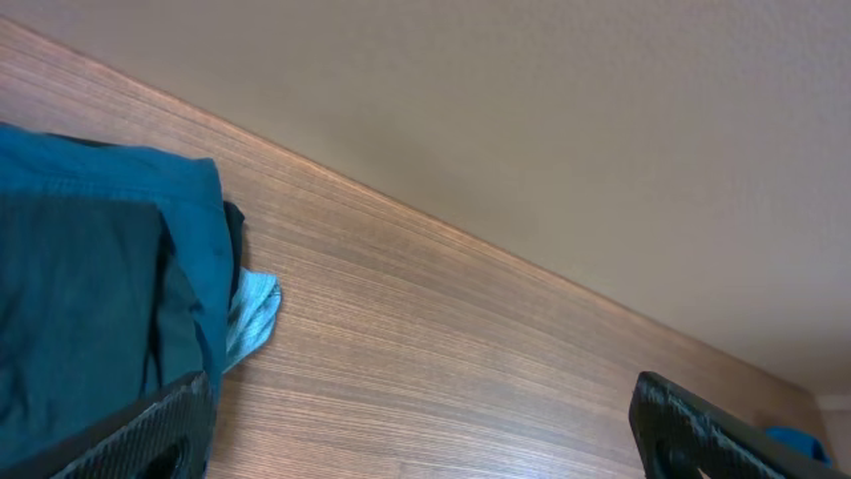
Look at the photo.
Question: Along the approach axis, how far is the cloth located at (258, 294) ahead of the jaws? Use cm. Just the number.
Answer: 23.7

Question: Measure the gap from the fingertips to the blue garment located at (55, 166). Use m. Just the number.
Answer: 0.308

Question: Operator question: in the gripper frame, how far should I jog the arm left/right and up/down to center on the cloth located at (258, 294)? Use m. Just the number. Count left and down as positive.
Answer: [0.142, 0.130]

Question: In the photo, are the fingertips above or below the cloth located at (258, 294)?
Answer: below

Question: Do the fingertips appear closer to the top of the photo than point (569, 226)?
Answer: no

